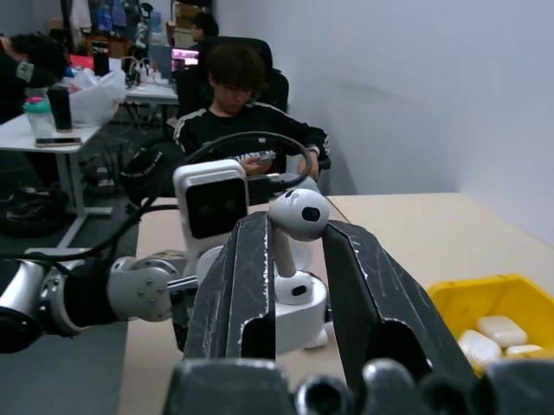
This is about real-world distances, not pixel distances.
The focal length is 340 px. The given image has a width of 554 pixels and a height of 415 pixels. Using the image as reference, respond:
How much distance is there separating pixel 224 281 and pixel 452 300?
1.370ft

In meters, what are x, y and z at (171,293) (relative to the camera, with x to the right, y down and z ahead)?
(-0.059, 0.051, 0.199)

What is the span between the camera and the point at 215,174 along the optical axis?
21.8 cm

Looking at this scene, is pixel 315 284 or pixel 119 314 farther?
pixel 119 314

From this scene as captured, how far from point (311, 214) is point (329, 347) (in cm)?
33.2

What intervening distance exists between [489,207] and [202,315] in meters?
0.88

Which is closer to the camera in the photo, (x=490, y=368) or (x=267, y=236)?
(x=490, y=368)

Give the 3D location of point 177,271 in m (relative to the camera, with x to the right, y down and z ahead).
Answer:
(-0.081, 0.056, 0.288)

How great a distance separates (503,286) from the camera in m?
0.42

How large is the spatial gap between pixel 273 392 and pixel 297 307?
4.69 inches

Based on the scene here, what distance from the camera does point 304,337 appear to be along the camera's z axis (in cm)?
17.1

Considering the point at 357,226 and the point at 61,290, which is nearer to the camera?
the point at 357,226

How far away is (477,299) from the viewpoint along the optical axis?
41.9 cm

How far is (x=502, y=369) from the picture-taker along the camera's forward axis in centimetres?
4.7

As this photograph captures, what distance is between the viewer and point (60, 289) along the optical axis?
0.29 m

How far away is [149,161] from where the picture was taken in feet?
3.96

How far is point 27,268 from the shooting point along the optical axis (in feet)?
0.97
